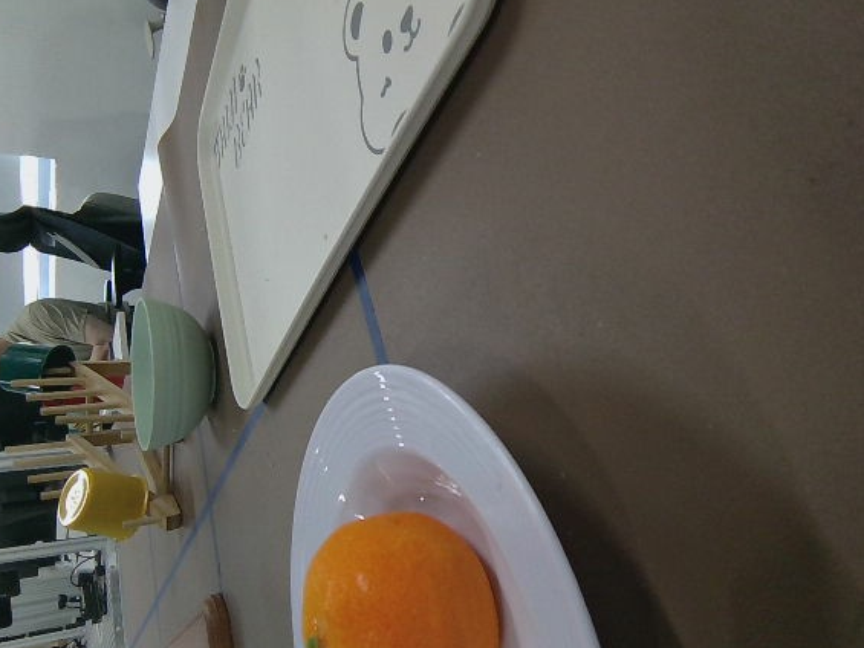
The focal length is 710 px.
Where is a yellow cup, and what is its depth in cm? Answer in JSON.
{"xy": [98, 498], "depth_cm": 75.9}
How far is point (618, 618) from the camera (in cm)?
20.1
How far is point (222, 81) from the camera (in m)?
0.554
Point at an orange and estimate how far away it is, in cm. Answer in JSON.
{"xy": [401, 613], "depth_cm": 21.3}
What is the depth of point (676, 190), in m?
0.180
